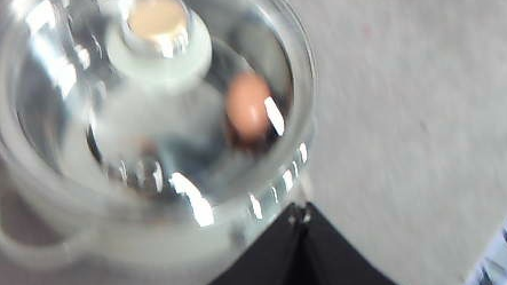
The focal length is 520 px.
**Question:** Between the egg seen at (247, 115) and the lid, which one is actually bigger?
**Answer:** The lid.

**Question:** If you use the egg as a reference, is the lid on the left or the right in the photo?
**Answer:** Left.

